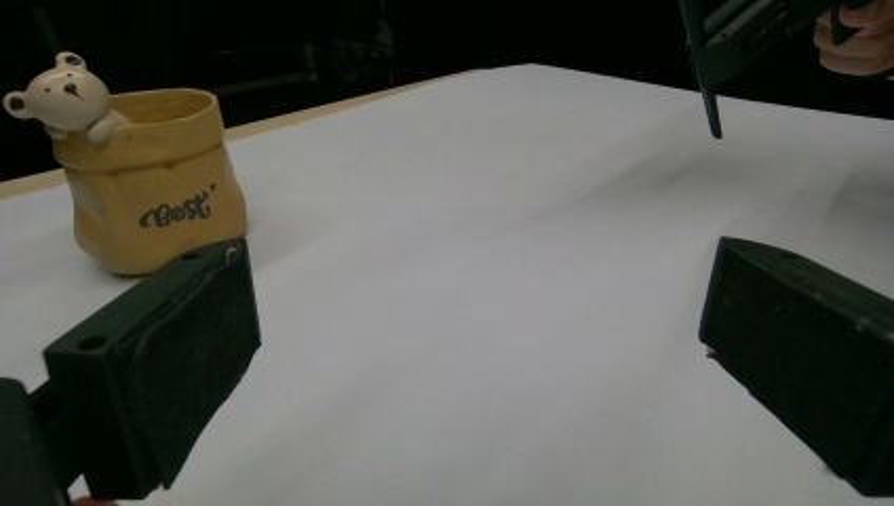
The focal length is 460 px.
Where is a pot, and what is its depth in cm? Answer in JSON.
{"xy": [152, 190], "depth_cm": 22.0}
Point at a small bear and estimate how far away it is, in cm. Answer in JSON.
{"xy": [66, 95], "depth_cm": 18.5}
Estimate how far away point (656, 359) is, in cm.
19.1
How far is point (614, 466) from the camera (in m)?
0.151
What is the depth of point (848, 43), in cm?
25.4
